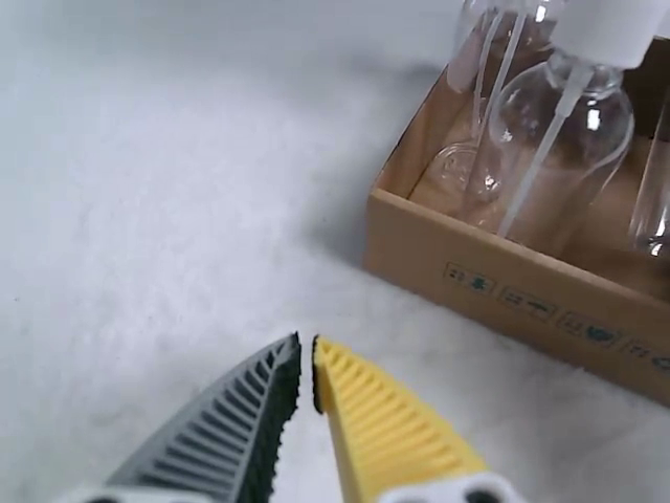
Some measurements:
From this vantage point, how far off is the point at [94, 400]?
230 millimetres
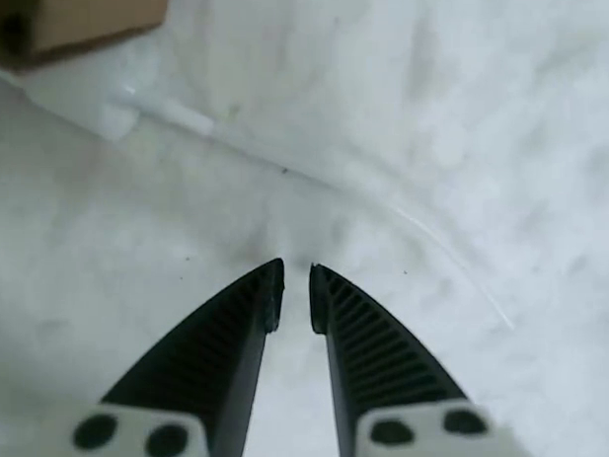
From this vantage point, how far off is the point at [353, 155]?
129 millimetres
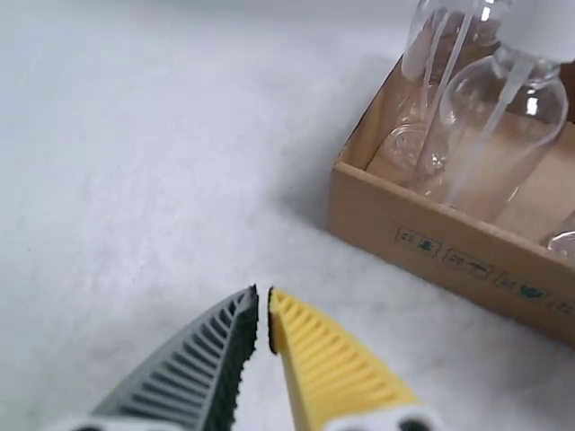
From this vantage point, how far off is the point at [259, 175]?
292 millimetres
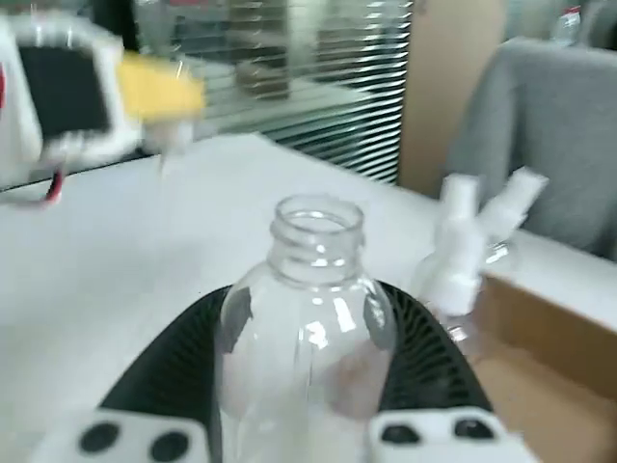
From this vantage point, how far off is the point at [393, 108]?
1022 millimetres
